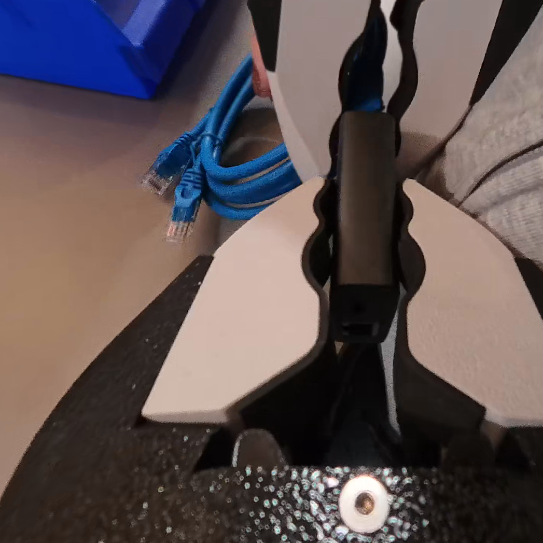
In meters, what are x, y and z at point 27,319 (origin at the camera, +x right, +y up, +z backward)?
(-0.111, -0.019, -0.236)

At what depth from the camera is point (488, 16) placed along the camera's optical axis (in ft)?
0.356

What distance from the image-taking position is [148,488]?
0.208ft

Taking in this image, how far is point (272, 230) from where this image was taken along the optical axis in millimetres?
104

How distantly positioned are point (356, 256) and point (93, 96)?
24.1 centimetres

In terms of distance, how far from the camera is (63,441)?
7.1cm

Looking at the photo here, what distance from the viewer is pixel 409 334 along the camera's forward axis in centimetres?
7.4

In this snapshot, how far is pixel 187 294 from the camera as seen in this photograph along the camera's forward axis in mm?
91

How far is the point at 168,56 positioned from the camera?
248mm

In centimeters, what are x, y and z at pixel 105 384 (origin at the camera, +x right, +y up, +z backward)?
(-2.5, -1.7, -7.7)

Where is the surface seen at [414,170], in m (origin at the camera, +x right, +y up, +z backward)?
(0.054, 0.039, -0.147)

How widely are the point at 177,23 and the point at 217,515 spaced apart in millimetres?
261

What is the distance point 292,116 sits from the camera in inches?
5.38

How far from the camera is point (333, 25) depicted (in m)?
0.116
